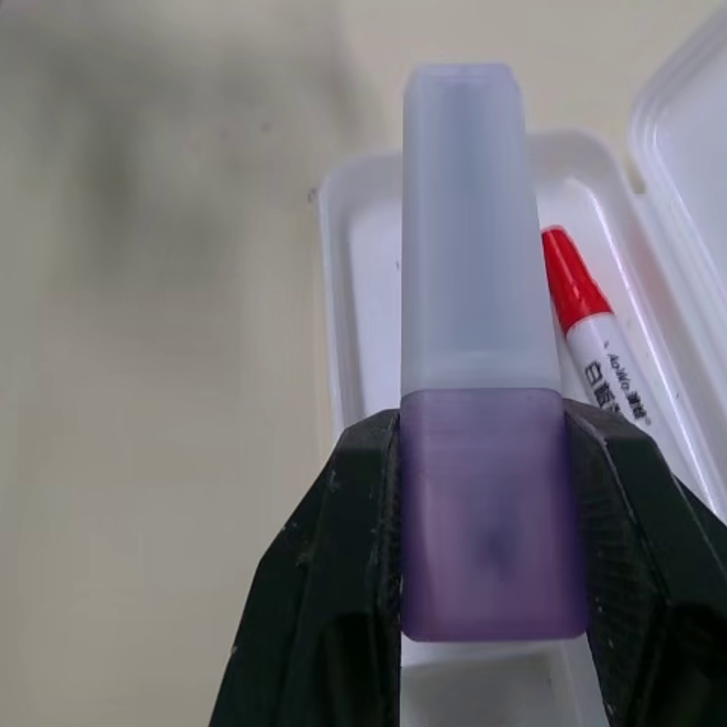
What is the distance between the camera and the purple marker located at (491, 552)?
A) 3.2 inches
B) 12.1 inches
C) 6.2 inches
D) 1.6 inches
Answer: A)
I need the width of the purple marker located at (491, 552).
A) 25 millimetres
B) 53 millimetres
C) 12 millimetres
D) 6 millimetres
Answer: A)
